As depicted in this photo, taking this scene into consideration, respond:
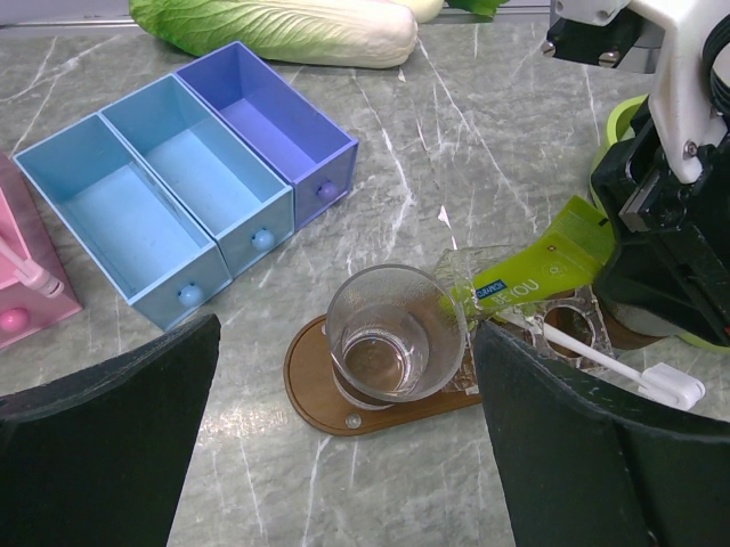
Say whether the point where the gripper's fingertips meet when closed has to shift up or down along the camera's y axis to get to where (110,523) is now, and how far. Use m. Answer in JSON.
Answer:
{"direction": "down", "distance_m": 0.031}

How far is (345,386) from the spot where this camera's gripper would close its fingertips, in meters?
0.17

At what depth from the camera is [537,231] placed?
0.46 metres

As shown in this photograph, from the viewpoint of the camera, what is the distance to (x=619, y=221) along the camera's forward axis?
0.18 meters

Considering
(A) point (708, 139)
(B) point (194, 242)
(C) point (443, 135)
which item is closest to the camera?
(A) point (708, 139)

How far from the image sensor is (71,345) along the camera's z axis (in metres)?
0.37

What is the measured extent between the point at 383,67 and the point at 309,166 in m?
0.17

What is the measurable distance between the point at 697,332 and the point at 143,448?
227 millimetres

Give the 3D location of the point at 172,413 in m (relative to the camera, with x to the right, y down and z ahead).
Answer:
(-0.049, 0.035, 0.115)

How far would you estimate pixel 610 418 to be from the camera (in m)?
0.07

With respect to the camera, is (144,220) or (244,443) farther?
(144,220)

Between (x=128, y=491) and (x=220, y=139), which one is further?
(x=220, y=139)

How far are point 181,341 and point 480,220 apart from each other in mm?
389

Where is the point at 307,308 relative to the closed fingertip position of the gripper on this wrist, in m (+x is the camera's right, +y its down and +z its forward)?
(-0.044, 0.011, 0.253)

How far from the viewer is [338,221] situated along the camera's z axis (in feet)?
1.45

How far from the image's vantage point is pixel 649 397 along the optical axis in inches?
10.18

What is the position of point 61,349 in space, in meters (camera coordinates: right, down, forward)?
(-0.249, 0.060, 0.364)

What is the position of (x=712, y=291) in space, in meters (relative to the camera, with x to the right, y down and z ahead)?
(0.126, 0.005, 0.160)

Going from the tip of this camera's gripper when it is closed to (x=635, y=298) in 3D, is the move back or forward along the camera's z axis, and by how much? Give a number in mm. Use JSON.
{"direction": "forward", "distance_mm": 81}

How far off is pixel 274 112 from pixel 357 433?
1.072ft

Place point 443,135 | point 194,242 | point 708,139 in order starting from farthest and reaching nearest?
point 443,135, point 194,242, point 708,139

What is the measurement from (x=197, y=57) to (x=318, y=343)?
1.218ft

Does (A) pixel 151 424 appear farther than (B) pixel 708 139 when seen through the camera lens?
No

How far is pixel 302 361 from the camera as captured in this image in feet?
1.17

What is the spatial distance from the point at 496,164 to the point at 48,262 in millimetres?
438

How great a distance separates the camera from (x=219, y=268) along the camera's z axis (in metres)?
0.37

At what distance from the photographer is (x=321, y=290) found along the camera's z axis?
1.348 ft
